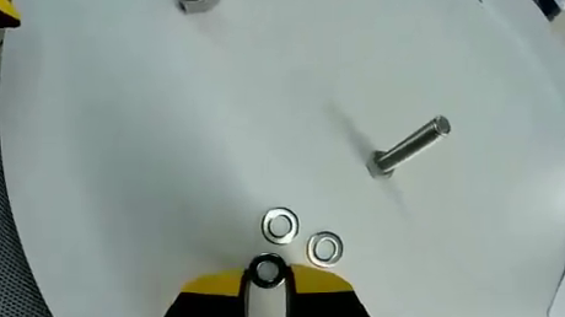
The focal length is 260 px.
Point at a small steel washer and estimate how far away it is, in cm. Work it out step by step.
Position in the image: (279, 213)
Opposite edges: (262, 226), (299, 226)
Size in pixels = 299 - 262 = 37 px
Real size: about 1.9 cm
Depth = focal length * real size / size in pixels = 260 * 1.9 / 37 = 13.4 cm
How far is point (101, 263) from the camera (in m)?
0.121
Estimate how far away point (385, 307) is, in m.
0.117
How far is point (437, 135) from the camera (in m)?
0.088
